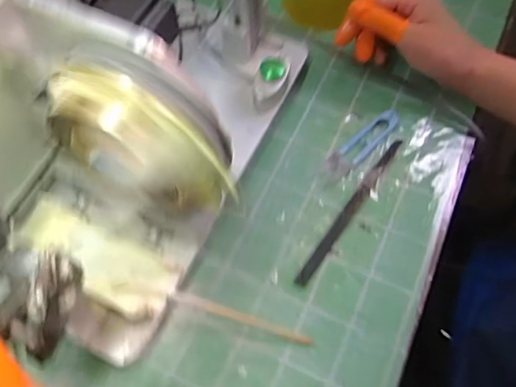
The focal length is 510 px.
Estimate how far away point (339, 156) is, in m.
0.479
